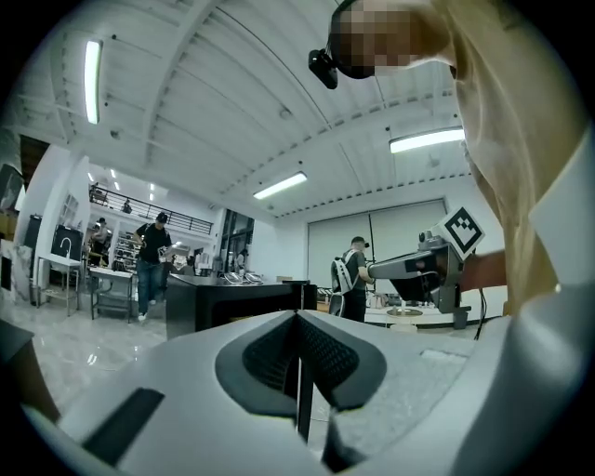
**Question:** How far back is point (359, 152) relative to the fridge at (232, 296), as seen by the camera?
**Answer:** ~1.62m

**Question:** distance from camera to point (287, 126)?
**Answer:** ~1.58m

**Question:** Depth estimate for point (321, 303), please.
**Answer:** ~2.94m

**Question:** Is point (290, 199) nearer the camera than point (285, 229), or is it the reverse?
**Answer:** Point (290, 199)

